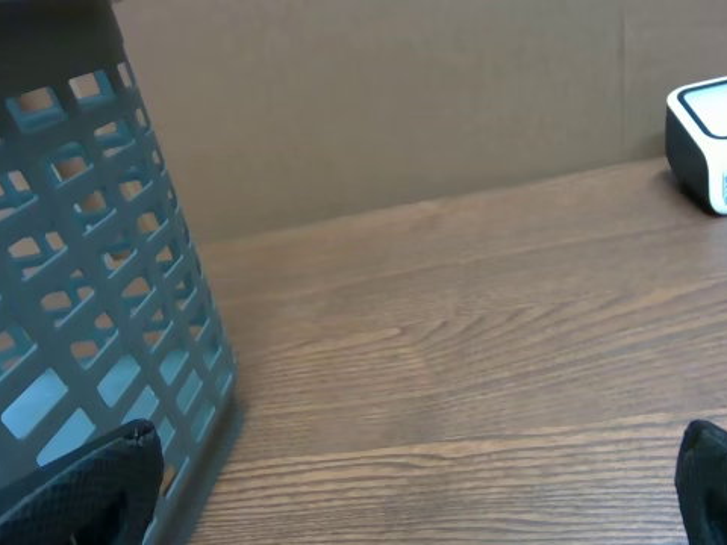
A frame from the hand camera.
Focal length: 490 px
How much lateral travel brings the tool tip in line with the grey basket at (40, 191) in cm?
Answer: left: 15
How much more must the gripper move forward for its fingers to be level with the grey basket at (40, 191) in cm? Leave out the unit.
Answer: 12
